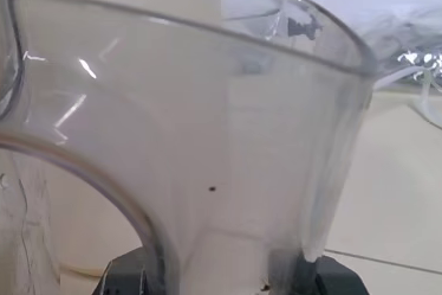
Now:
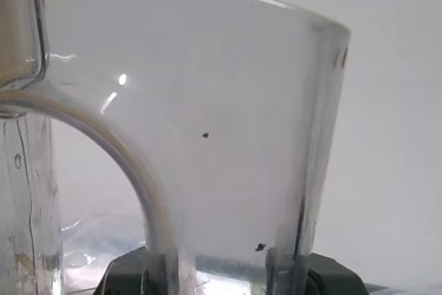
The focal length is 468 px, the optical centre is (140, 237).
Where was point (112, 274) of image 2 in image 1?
on the gripper
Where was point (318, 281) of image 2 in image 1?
on the gripper
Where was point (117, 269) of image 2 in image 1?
on the gripper
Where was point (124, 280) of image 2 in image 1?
on the gripper
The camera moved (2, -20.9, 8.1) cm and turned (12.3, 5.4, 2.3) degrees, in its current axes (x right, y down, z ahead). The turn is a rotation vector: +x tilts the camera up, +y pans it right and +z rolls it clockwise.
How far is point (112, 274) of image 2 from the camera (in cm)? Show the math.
Same point in image 1: it moves with the camera, so can't triangulate
Depth ≈ 7.7 cm
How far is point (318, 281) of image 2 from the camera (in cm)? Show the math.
Same point in image 1: it moves with the camera, so can't triangulate
Depth ≈ 7.4 cm
